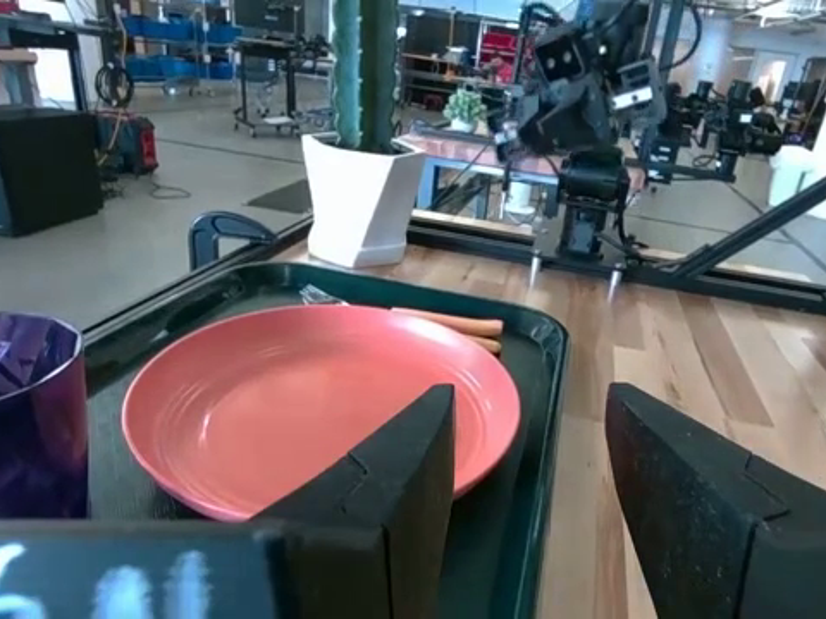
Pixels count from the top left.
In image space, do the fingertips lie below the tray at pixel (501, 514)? No.
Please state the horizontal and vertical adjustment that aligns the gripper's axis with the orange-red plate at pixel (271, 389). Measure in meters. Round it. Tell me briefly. It's 0.17 m left and 0.14 m down.
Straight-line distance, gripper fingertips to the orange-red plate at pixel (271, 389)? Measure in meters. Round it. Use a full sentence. Measured from the fingertips, the orange-red plate at pixel (271, 389) is 0.35 m away.
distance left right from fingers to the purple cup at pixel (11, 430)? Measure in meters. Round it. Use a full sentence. The left/right displacement of the purple cup at pixel (11, 430) relative to the tool tip is 0.19 m left.
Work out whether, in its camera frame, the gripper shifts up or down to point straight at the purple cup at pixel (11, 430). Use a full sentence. Per the wrist feed, pointing the jaws at the purple cup at pixel (11, 430) needs a move down.
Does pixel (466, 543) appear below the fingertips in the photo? Yes.
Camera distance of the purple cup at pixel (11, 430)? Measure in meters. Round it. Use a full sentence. The camera's distance to the purple cup at pixel (11, 430) comes out to 0.21 m.
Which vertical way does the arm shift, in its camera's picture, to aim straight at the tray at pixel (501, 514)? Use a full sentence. In the gripper's camera frame, the direction toward the tray at pixel (501, 514) is down.
